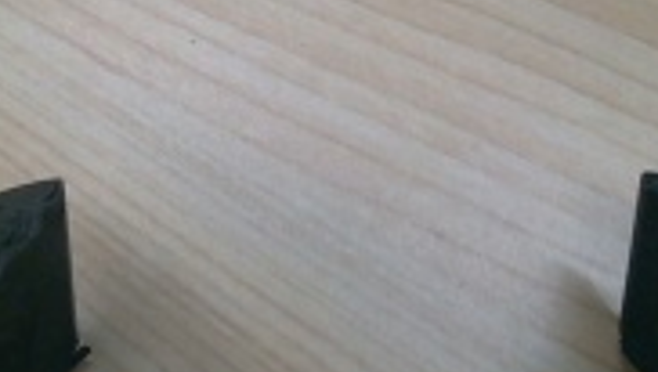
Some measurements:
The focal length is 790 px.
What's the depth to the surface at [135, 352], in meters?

0.108 meters.

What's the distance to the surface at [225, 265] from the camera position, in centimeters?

11.4 centimeters.

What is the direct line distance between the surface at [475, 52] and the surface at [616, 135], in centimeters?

2.6 centimeters.

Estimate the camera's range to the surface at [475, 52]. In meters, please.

0.134 meters.

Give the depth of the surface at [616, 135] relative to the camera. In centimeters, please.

12.8 centimeters.

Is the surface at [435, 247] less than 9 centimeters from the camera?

Nope.

